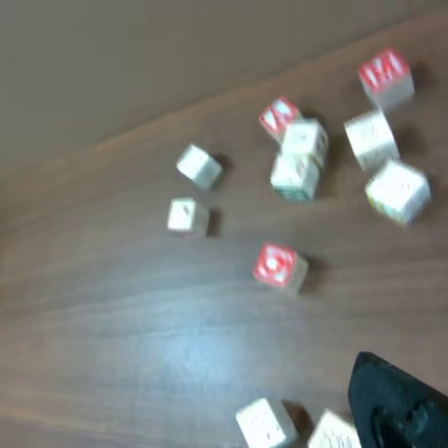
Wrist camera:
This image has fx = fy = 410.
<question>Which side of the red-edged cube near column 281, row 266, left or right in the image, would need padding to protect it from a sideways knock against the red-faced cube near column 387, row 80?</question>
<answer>right</answer>
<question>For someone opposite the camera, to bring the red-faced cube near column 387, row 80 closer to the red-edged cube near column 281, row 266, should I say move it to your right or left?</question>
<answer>right</answer>
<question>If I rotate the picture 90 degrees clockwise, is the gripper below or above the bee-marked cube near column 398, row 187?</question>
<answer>above</answer>
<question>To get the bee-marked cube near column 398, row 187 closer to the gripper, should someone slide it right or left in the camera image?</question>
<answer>left</answer>
